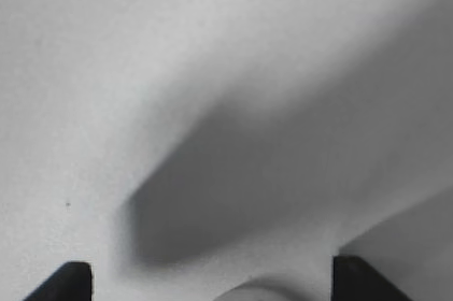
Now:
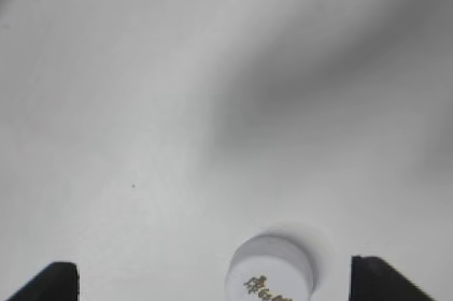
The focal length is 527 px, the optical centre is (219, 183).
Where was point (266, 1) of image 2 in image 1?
out of view
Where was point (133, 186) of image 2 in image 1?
[75, 198]
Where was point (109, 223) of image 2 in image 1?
[45, 242]
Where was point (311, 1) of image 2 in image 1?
out of view
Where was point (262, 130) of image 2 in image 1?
[254, 135]
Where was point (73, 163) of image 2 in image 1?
out of view
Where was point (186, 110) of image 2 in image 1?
[144, 98]
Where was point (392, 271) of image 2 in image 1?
on the gripper
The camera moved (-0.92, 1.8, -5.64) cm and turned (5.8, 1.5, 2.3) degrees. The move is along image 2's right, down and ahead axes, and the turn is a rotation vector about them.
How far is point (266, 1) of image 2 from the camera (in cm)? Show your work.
In image 1: out of view, so can't triangulate
Depth by eye ≈ 15.5 cm
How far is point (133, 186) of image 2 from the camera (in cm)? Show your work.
In image 1: (75, 198)
Lens distortion: small
Corrected for the turn = (75, 198) rotated by (-5.8, -1.5, -2.3) degrees = (61, 258)
Shift in x = 61 - 133 = -72 px
Pixels from centre = 61 - 219 = -158 px
Depth = (focal length × move right - pixels from centre × move ahead) / shift = (527 × (-0.92) - (-158) × (-5.64)) / (-72) = (-484.84 - 891.12) / (-72) = -1375.96 / (-72) = 19.1 cm
